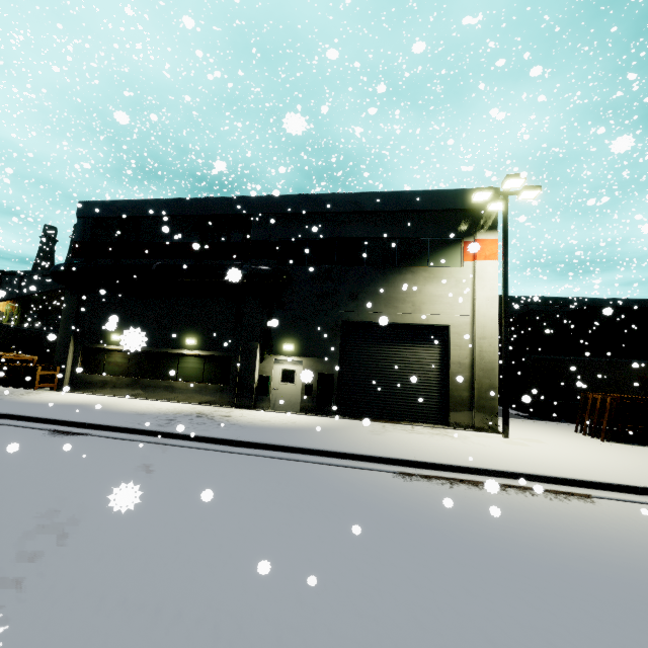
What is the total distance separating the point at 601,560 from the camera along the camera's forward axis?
15.5 ft

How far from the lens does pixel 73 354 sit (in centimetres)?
1816

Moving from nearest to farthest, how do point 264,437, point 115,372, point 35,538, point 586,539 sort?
point 35,538
point 586,539
point 264,437
point 115,372

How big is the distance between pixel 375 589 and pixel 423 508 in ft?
8.78

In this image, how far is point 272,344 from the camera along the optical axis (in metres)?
16.1

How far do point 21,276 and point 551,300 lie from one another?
85149mm

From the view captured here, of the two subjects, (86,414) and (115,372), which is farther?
(115,372)

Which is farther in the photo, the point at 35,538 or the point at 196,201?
the point at 196,201

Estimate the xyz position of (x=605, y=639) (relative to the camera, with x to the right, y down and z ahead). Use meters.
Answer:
(2.86, 3.20, 3.29)

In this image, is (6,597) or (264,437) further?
(264,437)

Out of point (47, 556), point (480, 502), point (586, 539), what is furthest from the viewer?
point (480, 502)

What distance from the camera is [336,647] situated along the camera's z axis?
9.78 feet

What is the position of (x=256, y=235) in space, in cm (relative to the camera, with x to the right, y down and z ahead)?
(-351, -461, 1688)

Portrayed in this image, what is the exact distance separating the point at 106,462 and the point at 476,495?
8333 mm

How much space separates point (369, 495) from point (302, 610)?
336cm

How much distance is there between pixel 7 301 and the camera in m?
41.3

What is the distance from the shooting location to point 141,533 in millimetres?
4645

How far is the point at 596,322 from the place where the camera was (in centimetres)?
2186

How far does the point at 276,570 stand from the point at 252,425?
25.1 ft

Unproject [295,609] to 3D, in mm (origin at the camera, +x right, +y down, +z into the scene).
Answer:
(-305, 3014, 3426)

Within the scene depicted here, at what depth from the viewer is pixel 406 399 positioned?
15.0 metres

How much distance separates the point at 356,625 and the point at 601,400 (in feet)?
50.8

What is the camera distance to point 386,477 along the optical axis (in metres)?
7.72
